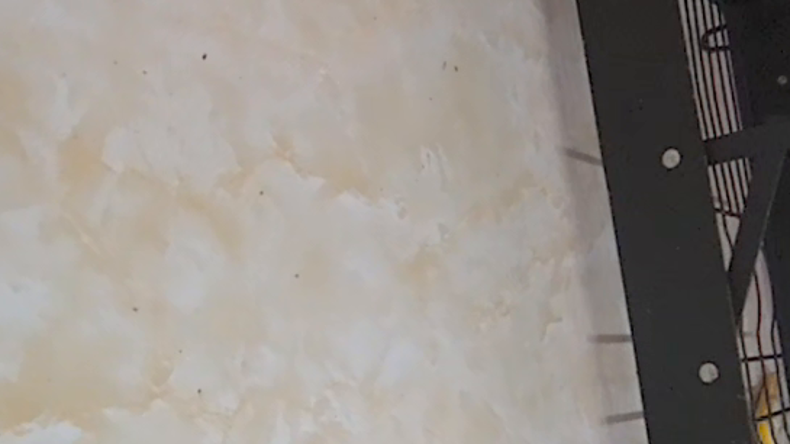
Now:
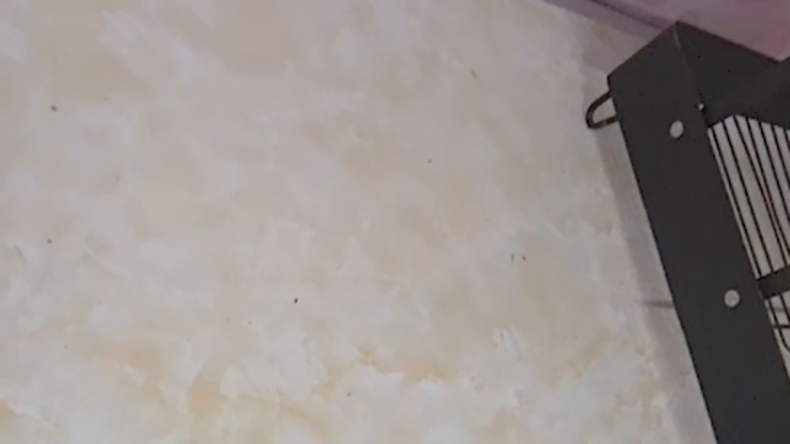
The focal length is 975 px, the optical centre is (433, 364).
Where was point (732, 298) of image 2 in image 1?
[671, 158]
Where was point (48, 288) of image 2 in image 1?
out of view
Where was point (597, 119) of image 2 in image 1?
out of view
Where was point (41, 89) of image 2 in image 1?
out of view
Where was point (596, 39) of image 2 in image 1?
out of view
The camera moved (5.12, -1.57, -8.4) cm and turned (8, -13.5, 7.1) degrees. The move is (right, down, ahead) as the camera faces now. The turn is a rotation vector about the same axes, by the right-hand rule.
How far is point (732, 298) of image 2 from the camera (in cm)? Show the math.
In image 1: (671, 158)
Lens distortion: small, but non-square pixels can throw off triangulation
Estimated depth ≈ 51.0 cm
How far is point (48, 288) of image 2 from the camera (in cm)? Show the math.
In image 1: out of view, so can't triangulate
Estimated depth ≈ 33.1 cm
